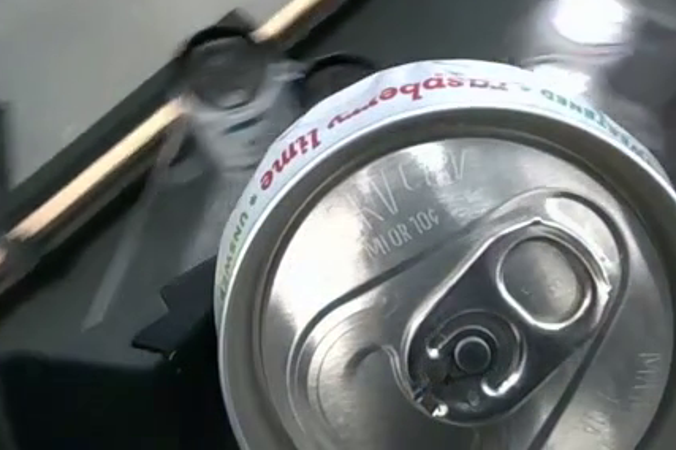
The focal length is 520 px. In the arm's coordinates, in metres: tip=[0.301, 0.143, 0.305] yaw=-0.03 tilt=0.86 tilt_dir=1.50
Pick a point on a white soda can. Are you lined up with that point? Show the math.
White soda can: at (461, 260)
Spot straight below the gripper: (434, 259)
Gap right in the image ≈ -0.003 m
Gap up in the image ≈ -0.017 m
Image right, in the arm's axes = (cos(yaw), sin(yaw)) = (cos(-0.03), sin(-0.03)) = (1.000, -0.030)
Image up, in the arm's axes = (-sin(yaw), cos(yaw)) = (0.030, 1.000)
Move = gap right * image right + gap up * image up = -0.003 * (1.000, -0.030) + (-0.017) * (0.030, 1.000) = (-0.004, -0.017) m
Target = tip + move = (0.301, 0.143) + (-0.004, -0.017) = (0.297, 0.126) m
Length of the move = sqrt((-0.004)^2 + (-0.017)^2) = 0.017 m
Lined up (within 0.02 m)? 0.017 < 0.02, so yes
